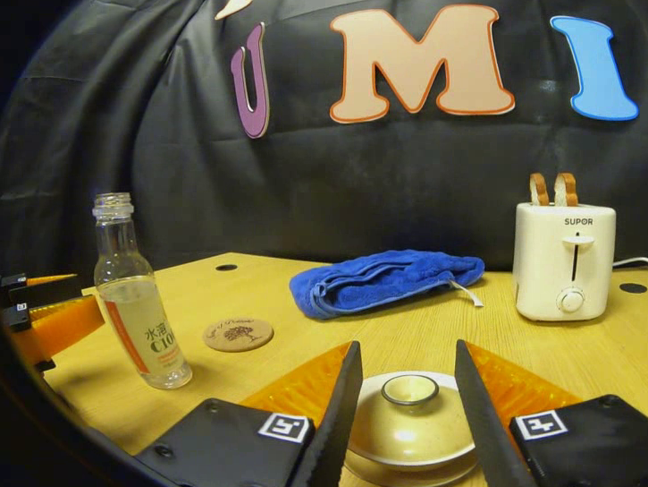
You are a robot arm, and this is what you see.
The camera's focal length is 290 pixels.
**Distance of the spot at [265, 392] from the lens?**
About 10.1cm

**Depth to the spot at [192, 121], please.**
About 73.9cm

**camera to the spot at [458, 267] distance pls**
About 50.0cm

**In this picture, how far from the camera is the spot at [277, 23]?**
About 55.2cm

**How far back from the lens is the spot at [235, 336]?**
About 33.9cm

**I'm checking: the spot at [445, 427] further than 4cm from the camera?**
Yep

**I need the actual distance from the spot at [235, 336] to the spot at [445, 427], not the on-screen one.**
About 29.0cm

